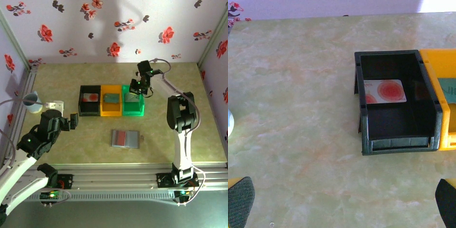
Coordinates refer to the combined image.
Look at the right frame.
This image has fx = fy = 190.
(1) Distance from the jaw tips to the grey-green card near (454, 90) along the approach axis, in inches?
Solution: 11.6 inches
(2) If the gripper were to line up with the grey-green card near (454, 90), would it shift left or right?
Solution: right
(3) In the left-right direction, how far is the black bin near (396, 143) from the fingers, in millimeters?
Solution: right 78 millimeters
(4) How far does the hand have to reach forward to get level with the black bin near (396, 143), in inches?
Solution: 6.6 inches
